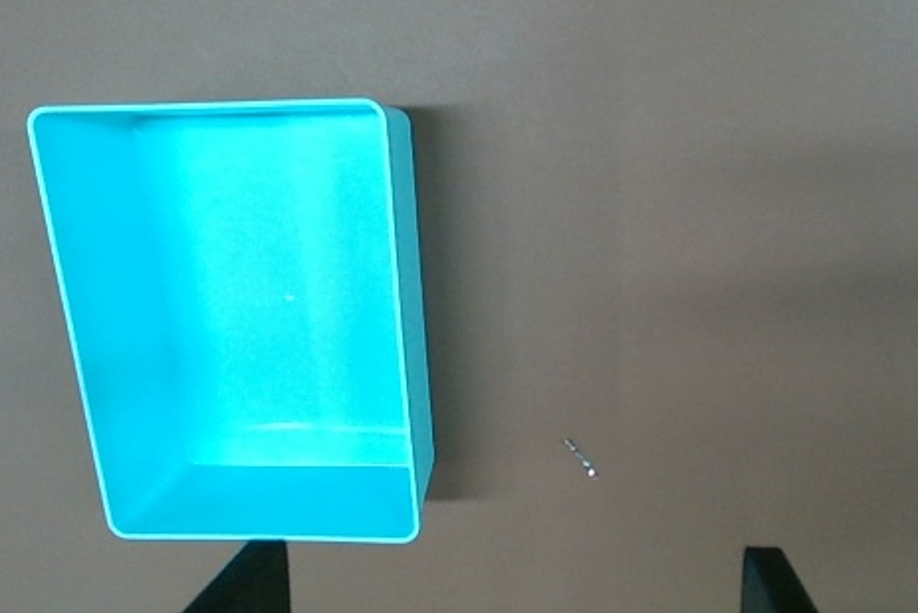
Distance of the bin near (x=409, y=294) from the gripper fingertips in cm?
It's 38.7 cm.
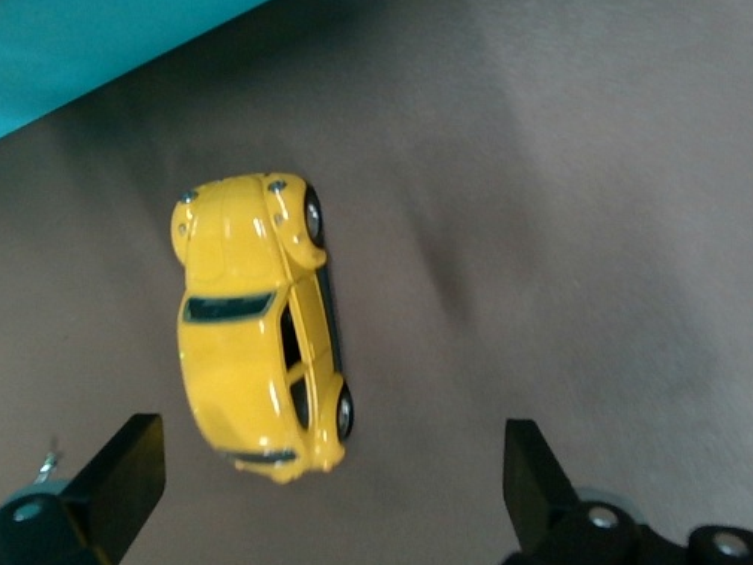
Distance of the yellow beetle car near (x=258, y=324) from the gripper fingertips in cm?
It's 4.5 cm.
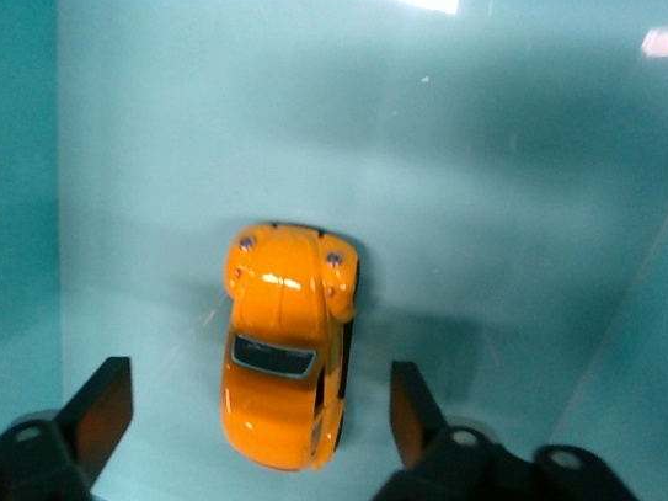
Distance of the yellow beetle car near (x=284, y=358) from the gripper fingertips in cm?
It's 1.7 cm.
